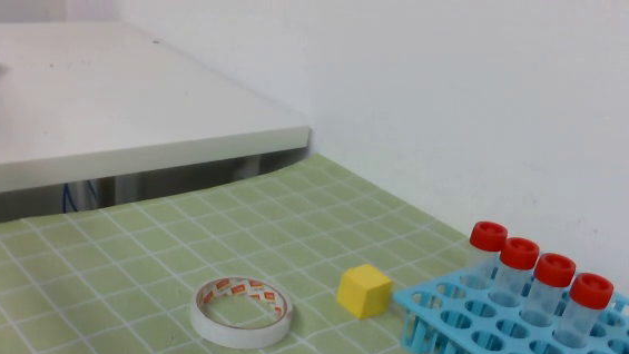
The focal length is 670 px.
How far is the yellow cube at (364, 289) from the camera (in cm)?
68.3
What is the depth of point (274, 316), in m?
0.64
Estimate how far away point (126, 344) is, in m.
0.58
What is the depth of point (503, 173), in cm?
74.3
